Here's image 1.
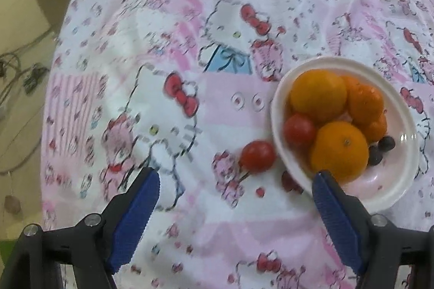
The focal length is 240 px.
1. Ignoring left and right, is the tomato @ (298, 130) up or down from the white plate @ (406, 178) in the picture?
up
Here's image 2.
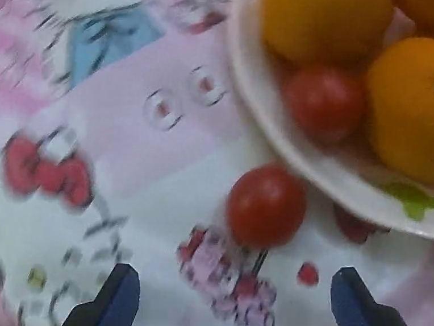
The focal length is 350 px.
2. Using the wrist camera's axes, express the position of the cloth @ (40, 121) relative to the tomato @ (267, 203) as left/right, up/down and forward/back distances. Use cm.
10.4 left, 3.7 up and 1.8 forward
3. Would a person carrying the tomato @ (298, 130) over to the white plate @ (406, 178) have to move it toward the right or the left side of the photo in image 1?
right
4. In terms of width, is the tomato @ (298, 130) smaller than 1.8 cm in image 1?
no
